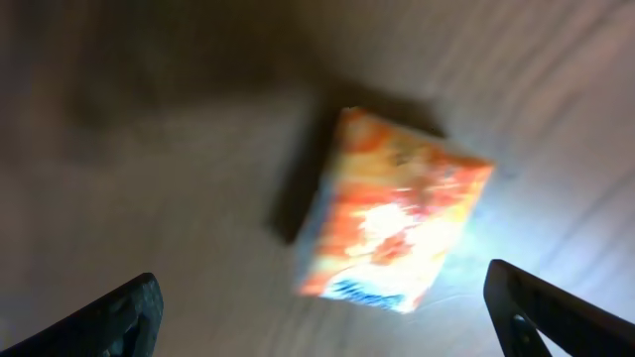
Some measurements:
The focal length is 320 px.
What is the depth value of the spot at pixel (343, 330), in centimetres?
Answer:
The depth is 17.9 centimetres.
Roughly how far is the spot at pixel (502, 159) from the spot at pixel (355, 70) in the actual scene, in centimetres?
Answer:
roughly 8.1 centimetres
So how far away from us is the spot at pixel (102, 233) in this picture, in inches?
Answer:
5.6 inches or so.
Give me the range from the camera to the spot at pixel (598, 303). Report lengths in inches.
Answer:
Depth: 7.5 inches.
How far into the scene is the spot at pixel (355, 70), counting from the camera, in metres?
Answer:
0.127 metres, roughly.
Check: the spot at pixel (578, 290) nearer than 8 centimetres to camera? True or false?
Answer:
False.
